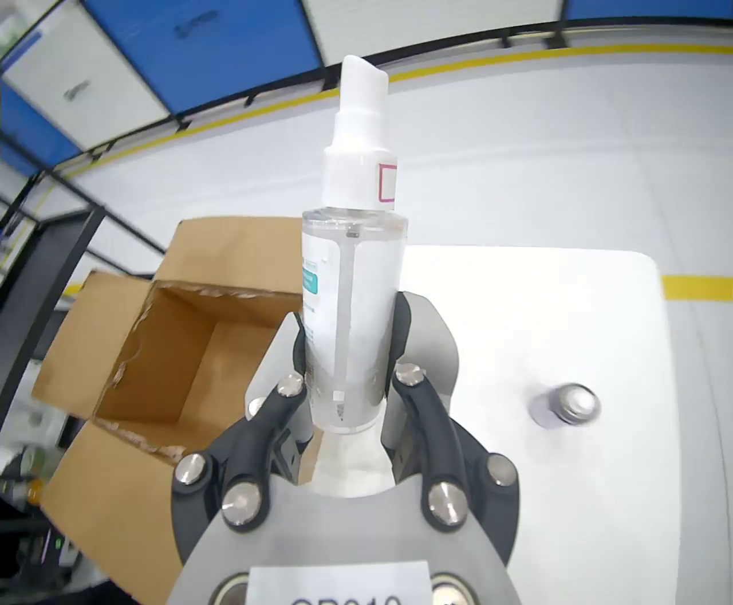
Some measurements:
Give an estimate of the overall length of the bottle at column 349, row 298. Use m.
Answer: 0.140 m
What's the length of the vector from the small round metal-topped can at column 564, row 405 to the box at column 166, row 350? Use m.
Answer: 0.586 m
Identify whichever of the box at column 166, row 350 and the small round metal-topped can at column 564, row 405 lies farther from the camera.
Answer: the box
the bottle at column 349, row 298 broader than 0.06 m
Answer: nope
